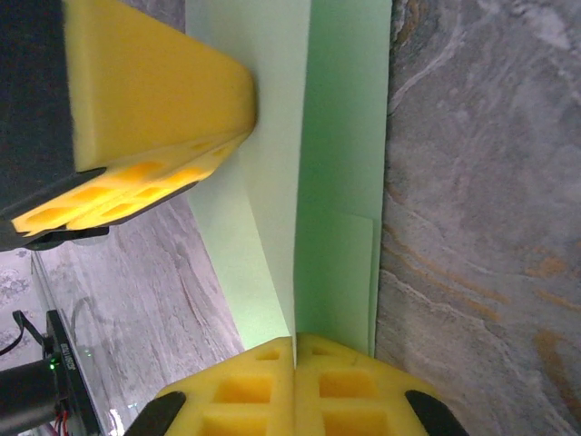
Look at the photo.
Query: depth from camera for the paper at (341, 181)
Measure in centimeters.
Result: 8.3 centimetres.
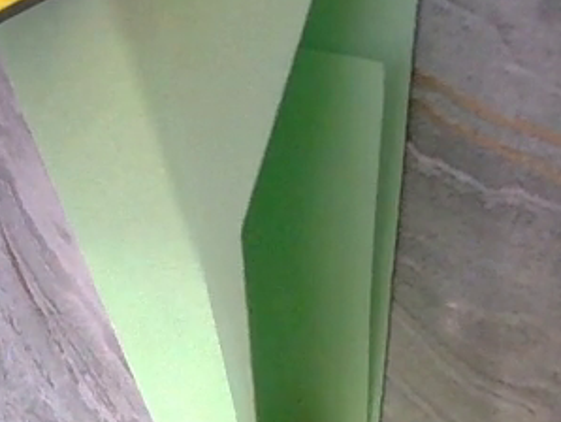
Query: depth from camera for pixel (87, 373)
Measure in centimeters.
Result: 13.7 centimetres.
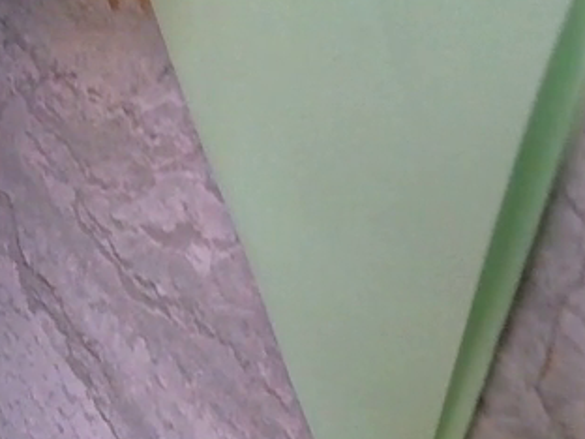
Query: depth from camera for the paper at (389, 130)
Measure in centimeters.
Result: 8.0 centimetres.
